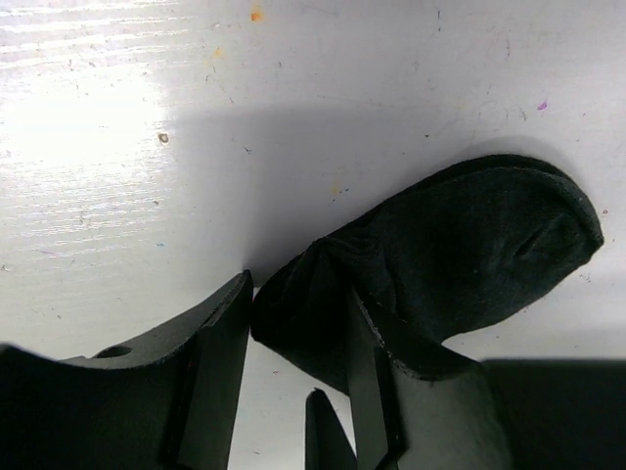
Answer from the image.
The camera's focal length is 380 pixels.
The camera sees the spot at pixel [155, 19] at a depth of 10cm.
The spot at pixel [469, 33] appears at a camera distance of 11cm.
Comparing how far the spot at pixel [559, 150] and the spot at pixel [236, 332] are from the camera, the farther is the spot at pixel [559, 150].
